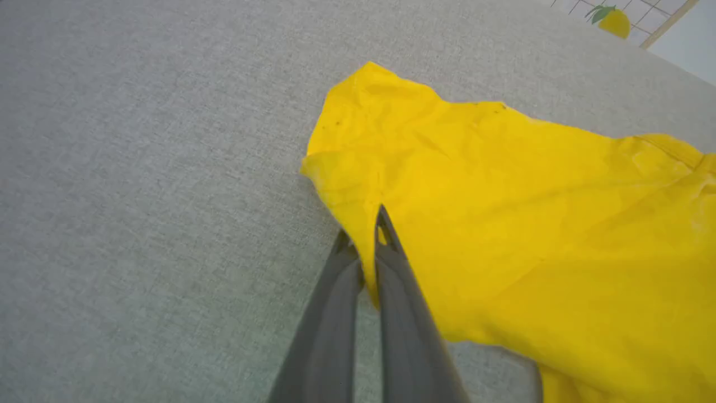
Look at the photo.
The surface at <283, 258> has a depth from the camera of 0.125 m.
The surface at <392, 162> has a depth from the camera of 0.142 m.
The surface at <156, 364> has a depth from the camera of 0.107 m.
